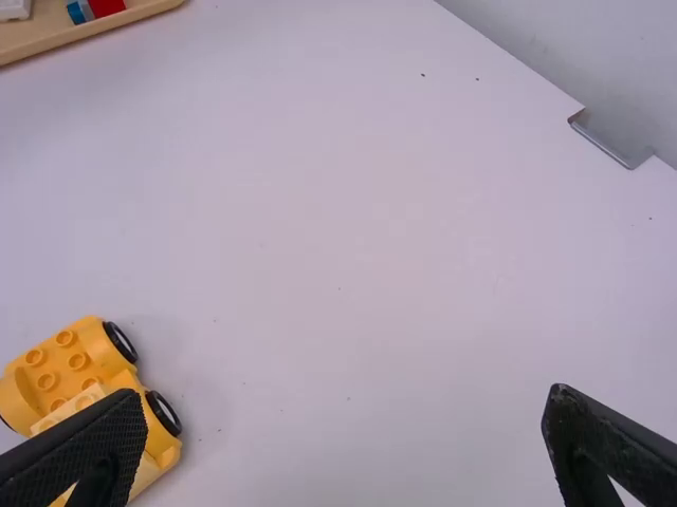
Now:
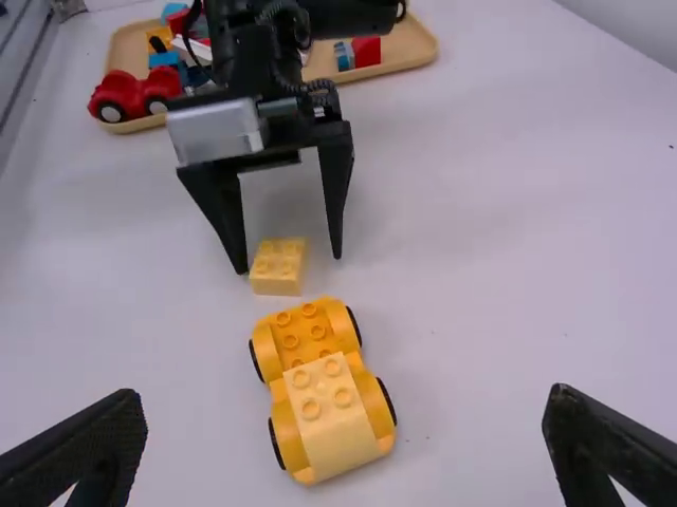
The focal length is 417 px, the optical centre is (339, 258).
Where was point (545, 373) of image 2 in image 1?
[323, 331]
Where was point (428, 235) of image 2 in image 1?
[201, 213]
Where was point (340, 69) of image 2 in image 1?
[74, 21]
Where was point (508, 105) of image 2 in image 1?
[273, 48]
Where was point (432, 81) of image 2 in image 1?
[191, 28]
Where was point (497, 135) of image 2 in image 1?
[264, 86]
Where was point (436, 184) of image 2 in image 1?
[204, 153]
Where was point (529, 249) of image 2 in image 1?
[302, 208]
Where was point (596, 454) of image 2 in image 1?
on the gripper
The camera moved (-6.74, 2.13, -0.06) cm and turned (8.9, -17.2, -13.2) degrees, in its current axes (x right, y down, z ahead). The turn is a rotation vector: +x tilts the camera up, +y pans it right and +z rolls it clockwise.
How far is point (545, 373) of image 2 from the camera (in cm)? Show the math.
Match in image 1: (323, 331)
Lens distortion: small
Corrected for the turn = (323, 331) rotated by (-8.9, 17.2, 13.2) degrees = (426, 412)
Shift in x = 426 - 545 = -119 px
Pixels from centre = 426 - 339 = 87 px
Depth = (focal length * move right - pixels from centre * move ahead) / shift = (417 * (-6.74) - 87 * (-0.06)) / (-119) = (-2810.58 - (-5.22)) / (-119) = -2805.36 / (-119) = 23.6 cm
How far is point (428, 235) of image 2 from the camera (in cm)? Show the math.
Match in image 1: (201, 213)
Lens distortion: small
Corrected for the turn = (201, 213) rotated by (-8.9, 17.2, 13.2) degrees = (336, 264)
Shift in x = 336 - 428 = -92 px
Pixels from centre = 336 - 339 = -3 px
Depth = (focal length * move right - pixels from centre * move ahead) / shift = (417 * (-6.74) - (-3) * (-0.06)) / (-92) = (-2810.58 - 0.18) / (-92) = -2810.76 / (-92) = 30.6 cm
